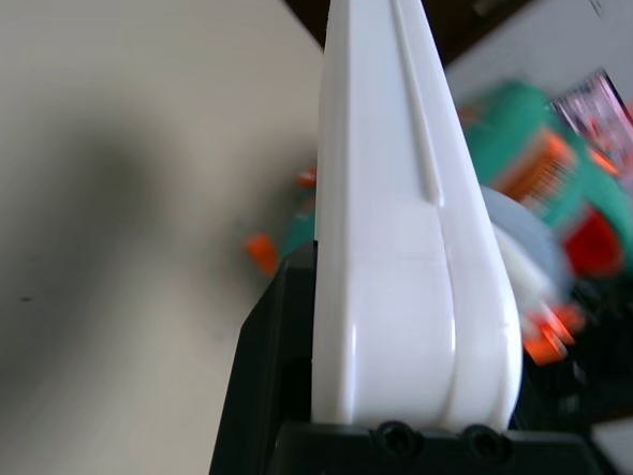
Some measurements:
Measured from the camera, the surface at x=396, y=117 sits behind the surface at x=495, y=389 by 1.3 in.
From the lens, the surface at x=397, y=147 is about 3.7 in away.
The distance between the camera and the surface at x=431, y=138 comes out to 3.8 in.
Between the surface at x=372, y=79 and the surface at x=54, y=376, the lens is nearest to the surface at x=372, y=79.
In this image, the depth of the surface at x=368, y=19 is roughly 4.9 in.
